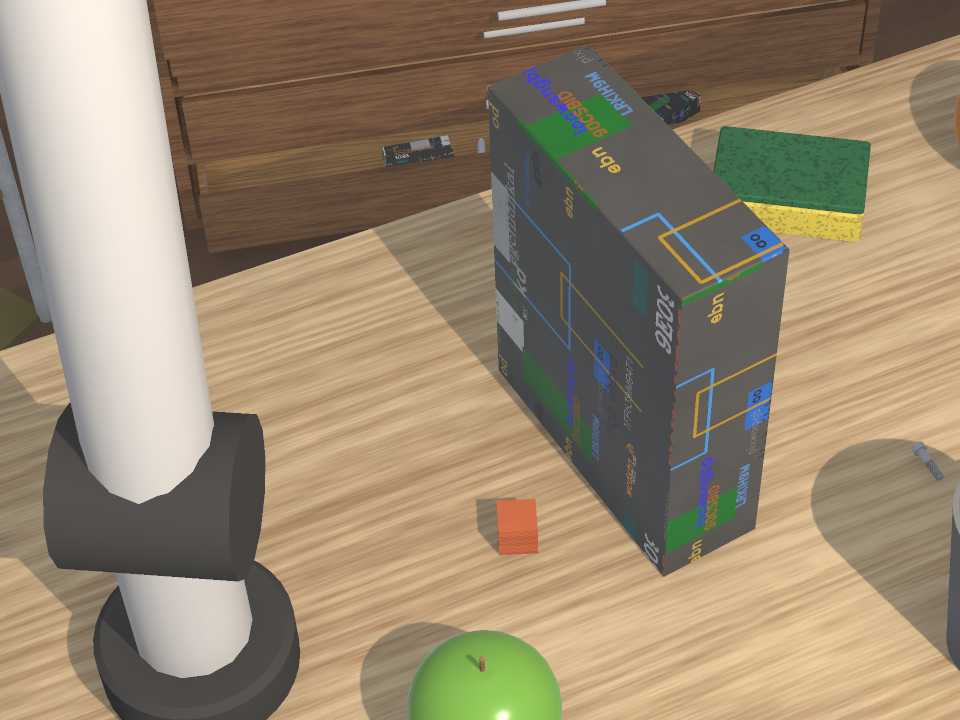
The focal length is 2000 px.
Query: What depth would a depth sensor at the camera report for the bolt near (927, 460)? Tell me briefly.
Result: Looks like 43.6 inches.
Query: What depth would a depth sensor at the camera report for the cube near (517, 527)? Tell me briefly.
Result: Looks like 42.0 inches.
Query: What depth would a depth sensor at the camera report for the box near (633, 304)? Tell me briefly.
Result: Looks like 37.5 inches.
